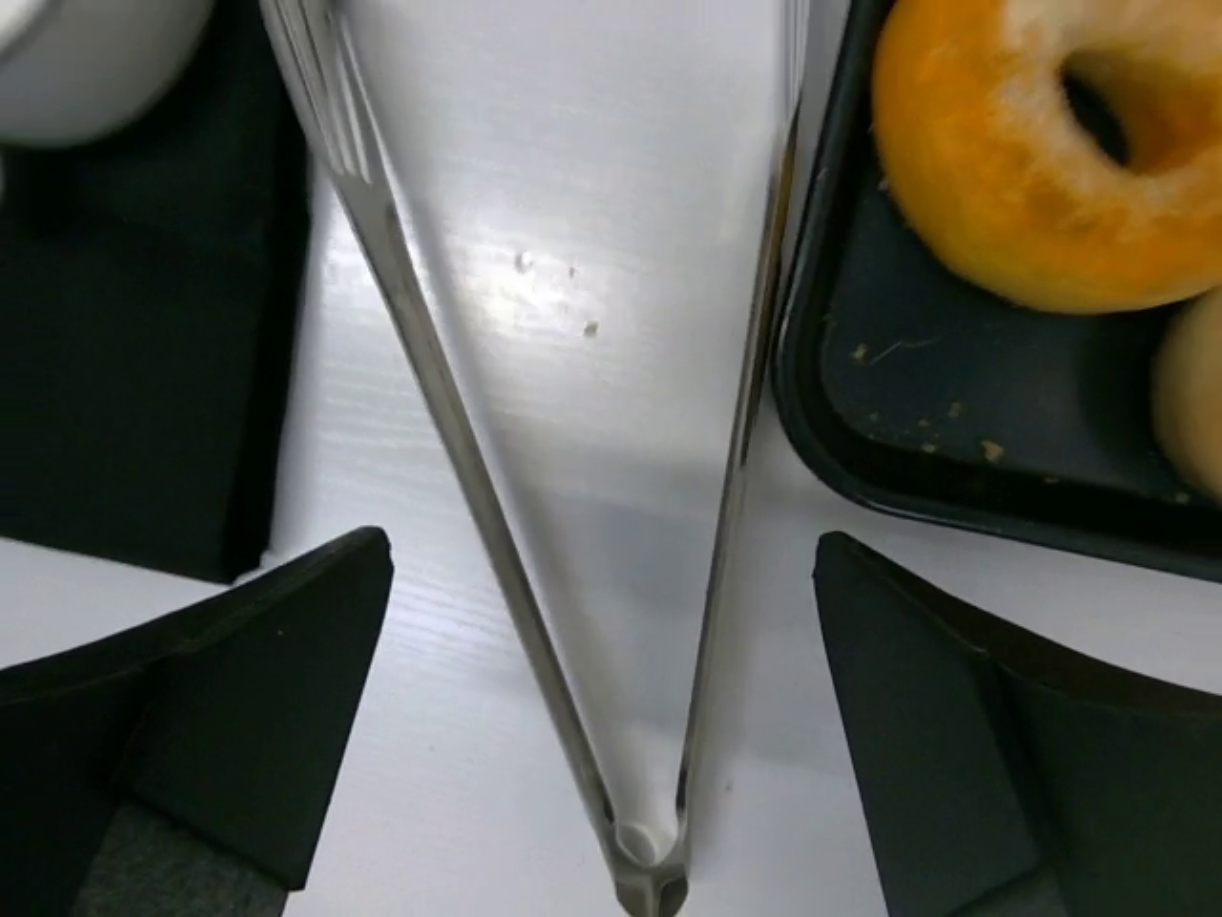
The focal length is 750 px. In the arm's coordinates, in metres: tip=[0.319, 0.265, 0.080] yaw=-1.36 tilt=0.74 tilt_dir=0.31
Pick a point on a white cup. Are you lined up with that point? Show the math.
White cup: pixel (86, 65)
Where the gripper would land if it went straight down: (631, 489)
Gap right in the picture ≈ -0.117 m
Gap up in the picture ≈ 0.103 m
Picture right, in the arm's axes = (cos(yaw), sin(yaw)) = (cos(-1.36), sin(-1.36)) = (0.209, -0.978)
Picture up, in the arm's axes = (-sin(yaw), cos(yaw)) = (0.978, 0.209)
Move = gap right · picture right + gap up · picture up = -0.117 · (0.209, -0.978) + 0.103 · (0.978, 0.209) = (0.076, 0.136) m
Target = tip + move = (0.319, 0.265) + (0.076, 0.136) = (0.395, 0.401) m
Length of the move = √(0.076² + 0.136²) = 0.156 m
Lined up (within 0.02 m)? 0.156 ≥ 0.02, so no
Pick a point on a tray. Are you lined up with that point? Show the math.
Tray: pixel (948, 405)
Where the gripper would land if it went straight down: (631, 489)
Gap right in the picture ≈ 0.087 m
Gap up in the picture ≈ 0.024 m
Picture right, in the arm's axes = (cos(yaw), sin(yaw)) = (cos(-1.36), sin(-1.36)) = (0.209, -0.978)
Picture up, in the arm's axes = (-sin(yaw), cos(yaw)) = (0.978, 0.209)
Move = gap right · picture right + gap up · picture up = 0.087 · (0.209, -0.978) + 0.024 · (0.978, 0.209) = (0.042, -0.080) m
Target = tip + move = (0.319, 0.265) + (0.042, -0.080) = (0.361, 0.185) m
Length of the move = √(0.042² + (-0.080)²) = 0.090 m
Lined up (within 0.02 m)? 0.090 ≥ 0.02, so no
